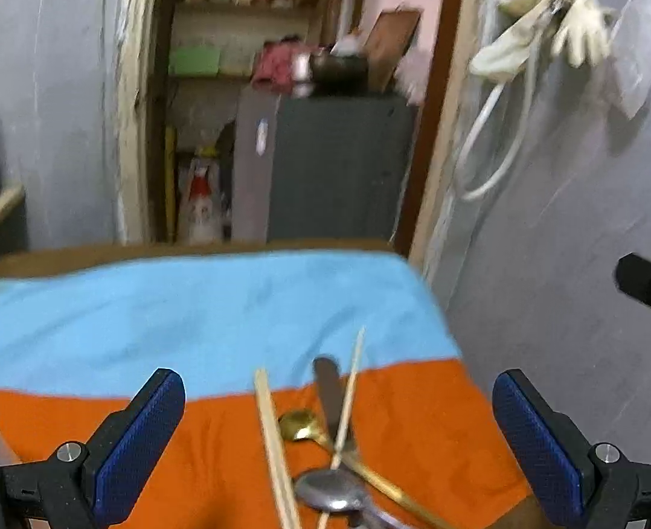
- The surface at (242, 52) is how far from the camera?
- about 1.682 m
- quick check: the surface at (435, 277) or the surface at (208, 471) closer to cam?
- the surface at (208, 471)
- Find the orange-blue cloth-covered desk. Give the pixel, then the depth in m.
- (188, 319), 0.293 m
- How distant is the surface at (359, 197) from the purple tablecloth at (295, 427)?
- no purple tablecloth visible
